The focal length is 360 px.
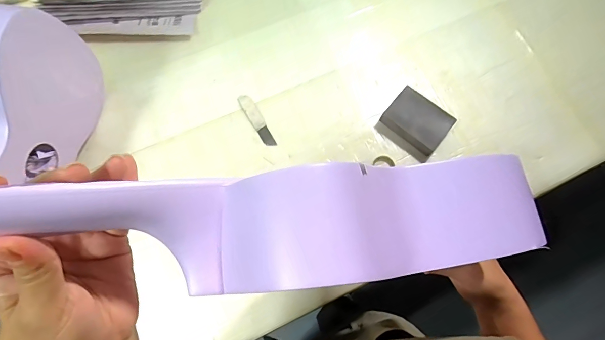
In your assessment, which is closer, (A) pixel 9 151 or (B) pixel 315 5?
(A) pixel 9 151

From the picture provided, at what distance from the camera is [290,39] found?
62.1 centimetres

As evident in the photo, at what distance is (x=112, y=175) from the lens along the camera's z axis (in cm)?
18.4

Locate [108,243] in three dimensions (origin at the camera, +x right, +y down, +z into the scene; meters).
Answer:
(-0.121, 0.046, 0.222)

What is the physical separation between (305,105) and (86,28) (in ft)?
1.302

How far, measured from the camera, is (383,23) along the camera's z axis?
2.035 ft

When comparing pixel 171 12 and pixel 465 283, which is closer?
pixel 465 283

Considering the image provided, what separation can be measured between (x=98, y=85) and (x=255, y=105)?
0.802 ft

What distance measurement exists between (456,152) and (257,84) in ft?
1.105

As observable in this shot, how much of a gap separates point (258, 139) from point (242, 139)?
0.025 m

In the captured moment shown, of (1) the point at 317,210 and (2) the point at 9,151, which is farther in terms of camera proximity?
(2) the point at 9,151

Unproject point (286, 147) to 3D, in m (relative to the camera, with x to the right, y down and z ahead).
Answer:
(-0.026, -0.035, 0.559)

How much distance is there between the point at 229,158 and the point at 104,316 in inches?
13.87

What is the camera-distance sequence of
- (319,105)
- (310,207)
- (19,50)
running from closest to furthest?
(310,207)
(19,50)
(319,105)

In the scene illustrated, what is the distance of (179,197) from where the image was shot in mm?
201

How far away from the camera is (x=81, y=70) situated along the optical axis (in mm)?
509

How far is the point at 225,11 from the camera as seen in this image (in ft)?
2.086

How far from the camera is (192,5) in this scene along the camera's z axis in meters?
0.625

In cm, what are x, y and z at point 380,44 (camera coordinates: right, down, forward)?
(13.3, -21.6, 61.2)

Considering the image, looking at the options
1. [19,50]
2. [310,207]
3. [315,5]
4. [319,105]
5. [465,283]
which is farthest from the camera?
[315,5]

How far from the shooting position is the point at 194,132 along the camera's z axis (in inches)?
22.31

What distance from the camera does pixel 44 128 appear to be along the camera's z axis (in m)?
0.454

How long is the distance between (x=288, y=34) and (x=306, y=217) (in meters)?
0.501
